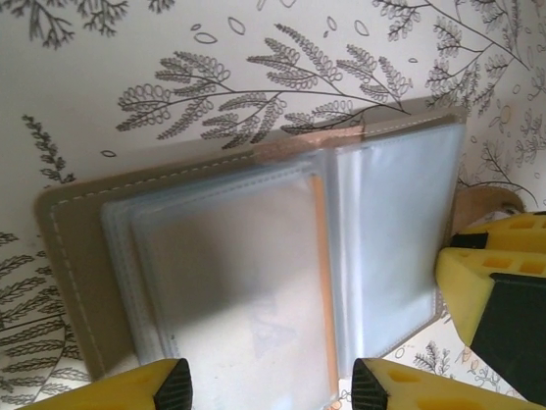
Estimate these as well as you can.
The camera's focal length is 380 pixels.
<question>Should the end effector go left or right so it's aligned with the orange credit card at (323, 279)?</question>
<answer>right</answer>
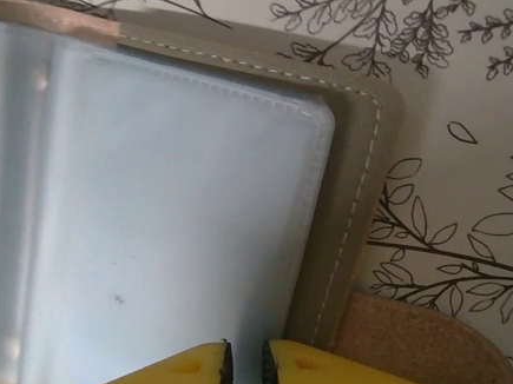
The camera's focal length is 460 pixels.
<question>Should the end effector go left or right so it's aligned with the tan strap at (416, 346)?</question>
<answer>right</answer>
